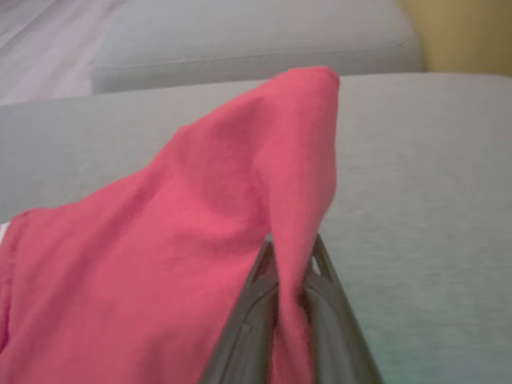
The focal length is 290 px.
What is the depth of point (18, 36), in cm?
138.1
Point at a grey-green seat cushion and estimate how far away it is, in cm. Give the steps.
Position in the image: (207, 28)
Edge pixels: (107, 35), (404, 14)
Size in pixels = √((404 − 107)² + (35 − 14)²) = 298 px
Real size ≈ 49.6 cm
Distance from the camera = focal length × real size / size in pixels = 290 × 49.6 / 298 = 48.3 cm
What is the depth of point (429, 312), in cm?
16.3
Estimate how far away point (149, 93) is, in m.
0.315
